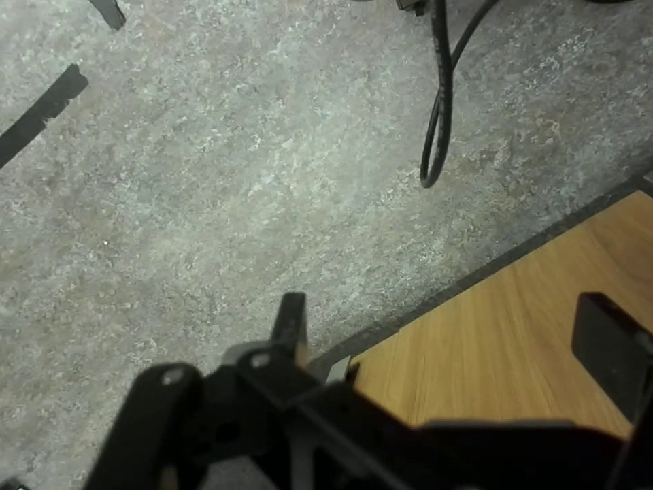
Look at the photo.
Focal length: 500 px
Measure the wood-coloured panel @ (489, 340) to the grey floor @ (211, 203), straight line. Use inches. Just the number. 24.3
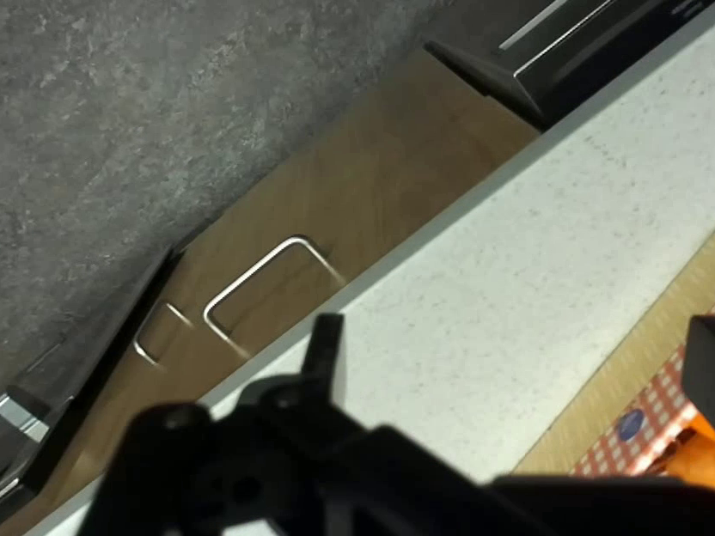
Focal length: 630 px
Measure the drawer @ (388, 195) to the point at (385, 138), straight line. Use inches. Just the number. 8.0
